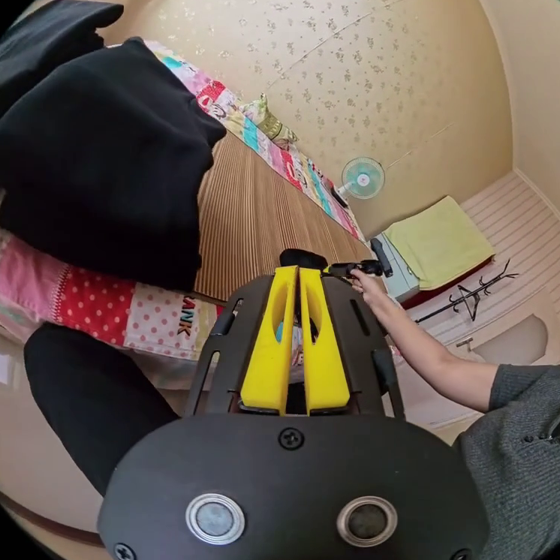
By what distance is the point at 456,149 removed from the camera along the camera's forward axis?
1.791 metres

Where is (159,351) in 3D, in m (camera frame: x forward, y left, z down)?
(0.362, 0.234, 0.137)

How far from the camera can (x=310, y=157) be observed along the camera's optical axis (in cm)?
196.6

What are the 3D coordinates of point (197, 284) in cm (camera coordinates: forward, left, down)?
(45.3, 18.2, 0.9)

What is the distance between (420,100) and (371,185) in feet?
3.751

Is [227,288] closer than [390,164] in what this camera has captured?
Yes

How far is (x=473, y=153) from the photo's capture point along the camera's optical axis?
178.1cm

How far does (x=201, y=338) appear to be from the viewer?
419 millimetres

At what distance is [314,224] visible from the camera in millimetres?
1195

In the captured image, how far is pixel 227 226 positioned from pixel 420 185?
112.40 inches

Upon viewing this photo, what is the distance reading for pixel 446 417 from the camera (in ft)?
6.158

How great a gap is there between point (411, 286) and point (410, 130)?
1.900 metres

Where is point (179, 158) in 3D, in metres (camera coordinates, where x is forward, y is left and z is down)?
(0.224, 0.129, -0.150)

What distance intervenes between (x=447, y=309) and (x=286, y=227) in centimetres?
272.0

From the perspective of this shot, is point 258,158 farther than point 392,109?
No

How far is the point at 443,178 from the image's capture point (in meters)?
2.171

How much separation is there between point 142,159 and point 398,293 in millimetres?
2881

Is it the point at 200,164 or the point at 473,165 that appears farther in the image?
the point at 473,165

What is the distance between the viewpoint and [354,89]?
137.7 cm

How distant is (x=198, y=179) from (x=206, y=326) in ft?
0.979

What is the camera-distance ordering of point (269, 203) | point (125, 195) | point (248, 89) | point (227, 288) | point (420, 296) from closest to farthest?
1. point (125, 195)
2. point (227, 288)
3. point (269, 203)
4. point (248, 89)
5. point (420, 296)

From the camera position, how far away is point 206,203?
1.965ft

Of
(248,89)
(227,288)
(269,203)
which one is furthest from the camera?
(248,89)
